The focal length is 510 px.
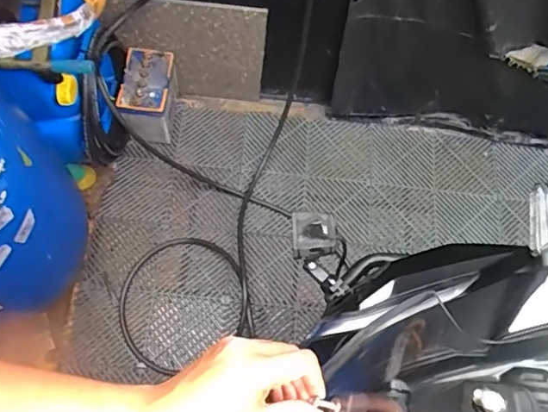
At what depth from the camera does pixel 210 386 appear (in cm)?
38.4

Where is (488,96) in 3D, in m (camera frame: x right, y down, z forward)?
(0.642, -0.328, 1.529)

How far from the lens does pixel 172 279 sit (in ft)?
4.762

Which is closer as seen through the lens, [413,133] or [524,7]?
[524,7]

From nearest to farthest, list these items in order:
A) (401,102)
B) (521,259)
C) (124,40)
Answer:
(521,259), (124,40), (401,102)

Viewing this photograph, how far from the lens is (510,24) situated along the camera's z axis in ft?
3.757

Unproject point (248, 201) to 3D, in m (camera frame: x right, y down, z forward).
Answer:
(-0.077, -0.014, 1.529)

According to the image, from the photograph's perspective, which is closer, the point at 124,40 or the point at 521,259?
the point at 521,259

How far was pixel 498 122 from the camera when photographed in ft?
5.220

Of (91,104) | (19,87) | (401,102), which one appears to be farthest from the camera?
(401,102)

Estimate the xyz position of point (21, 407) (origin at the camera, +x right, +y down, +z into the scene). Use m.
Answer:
(-0.177, 0.141, 0.353)

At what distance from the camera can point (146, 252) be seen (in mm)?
1463

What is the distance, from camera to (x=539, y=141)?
1.650 m

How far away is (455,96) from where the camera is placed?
154.8 centimetres

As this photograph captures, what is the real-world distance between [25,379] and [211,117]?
1.322m

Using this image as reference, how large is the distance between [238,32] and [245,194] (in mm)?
466

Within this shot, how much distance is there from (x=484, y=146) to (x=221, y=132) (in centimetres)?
84.4

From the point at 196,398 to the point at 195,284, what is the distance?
108.5 centimetres

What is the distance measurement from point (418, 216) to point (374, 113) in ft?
1.160

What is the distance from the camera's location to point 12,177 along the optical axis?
0.833 m

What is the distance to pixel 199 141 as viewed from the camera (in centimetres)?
158.9

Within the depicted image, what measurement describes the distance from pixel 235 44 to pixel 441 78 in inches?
23.85

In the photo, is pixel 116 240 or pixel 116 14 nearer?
pixel 116 14
